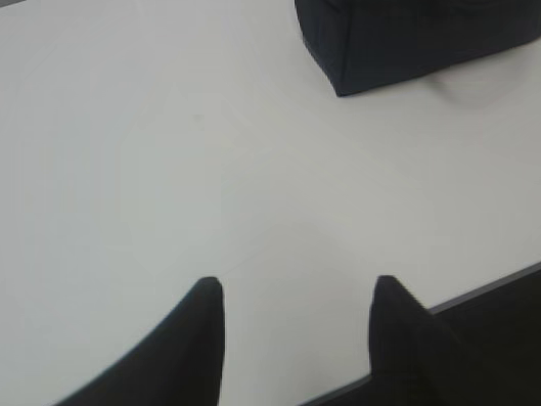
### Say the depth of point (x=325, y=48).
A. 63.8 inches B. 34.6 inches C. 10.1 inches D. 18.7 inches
D. 18.7 inches

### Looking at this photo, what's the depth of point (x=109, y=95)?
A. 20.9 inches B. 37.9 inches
A. 20.9 inches

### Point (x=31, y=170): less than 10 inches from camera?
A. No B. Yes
A. No

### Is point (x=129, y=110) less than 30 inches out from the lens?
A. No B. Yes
B. Yes

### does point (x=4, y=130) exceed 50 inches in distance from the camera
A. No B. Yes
A. No

